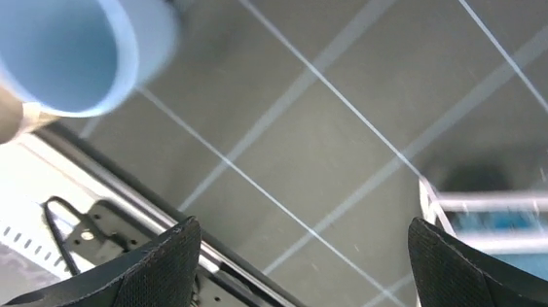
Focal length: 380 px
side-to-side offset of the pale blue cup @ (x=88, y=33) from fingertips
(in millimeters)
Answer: left: 142 mm
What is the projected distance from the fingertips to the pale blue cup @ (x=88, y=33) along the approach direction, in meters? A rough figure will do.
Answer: about 0.15 m
